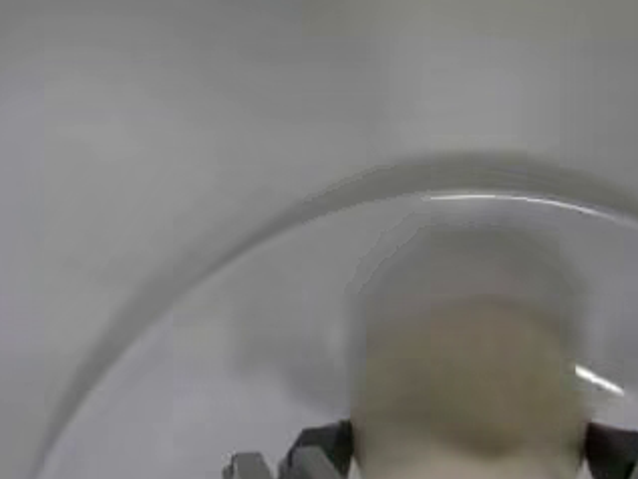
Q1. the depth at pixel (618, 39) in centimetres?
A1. 25.9cm.

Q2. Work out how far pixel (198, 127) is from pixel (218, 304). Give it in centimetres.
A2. 7.5cm.

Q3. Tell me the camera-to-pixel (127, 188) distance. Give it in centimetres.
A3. 26.9cm.

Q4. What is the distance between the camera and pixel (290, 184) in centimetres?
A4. 26.3cm.

